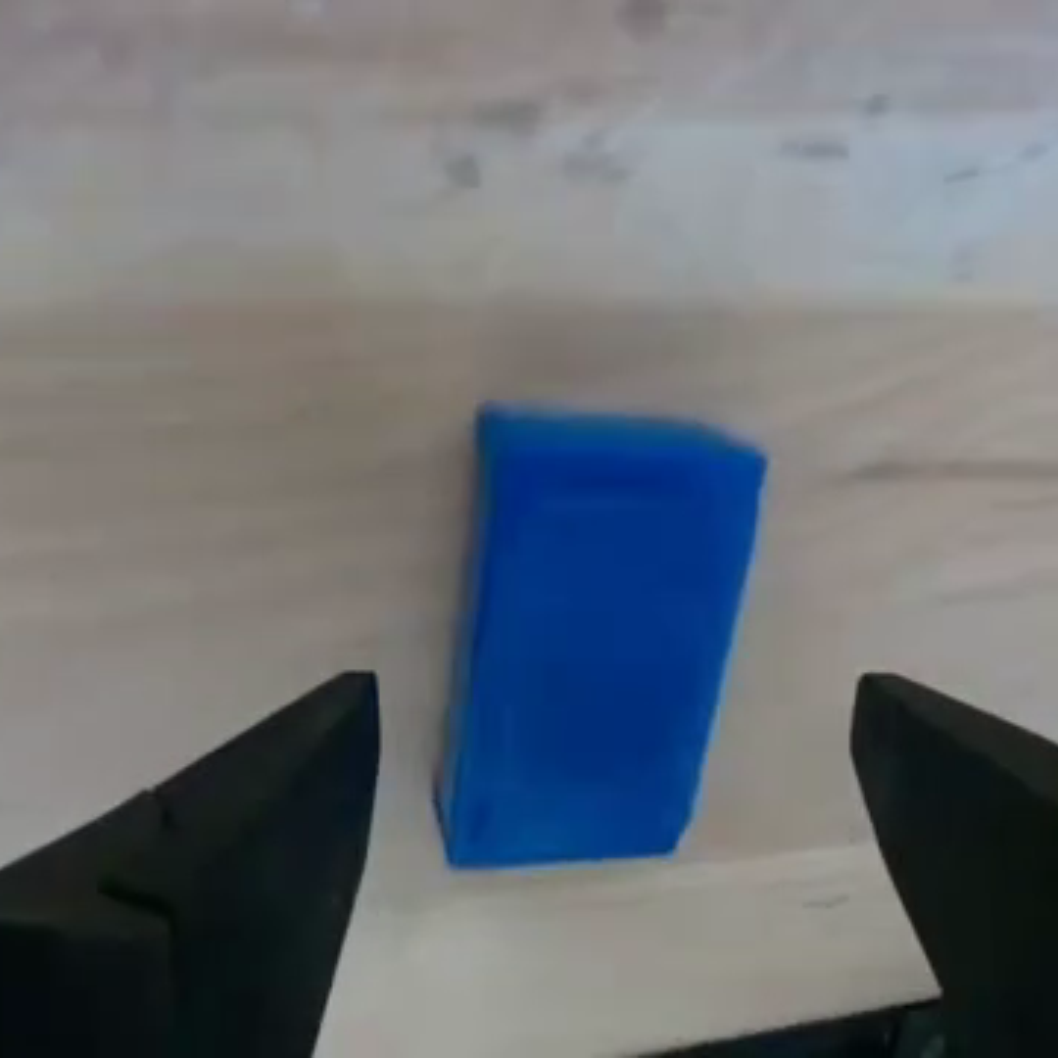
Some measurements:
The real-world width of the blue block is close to 0.037 meters.
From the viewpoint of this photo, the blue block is 0.126 meters away.
